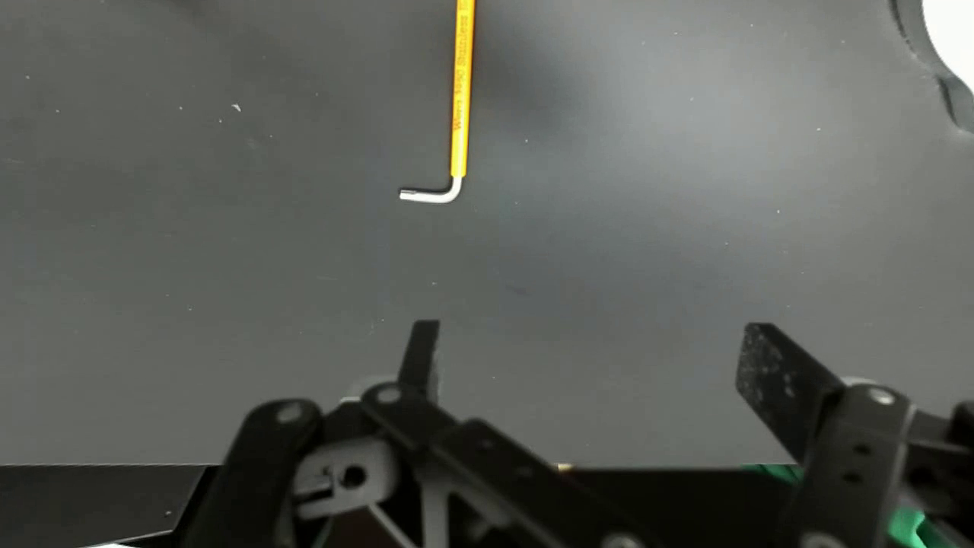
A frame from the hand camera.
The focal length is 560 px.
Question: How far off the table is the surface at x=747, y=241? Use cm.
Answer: It's 0.0 centimetres up.

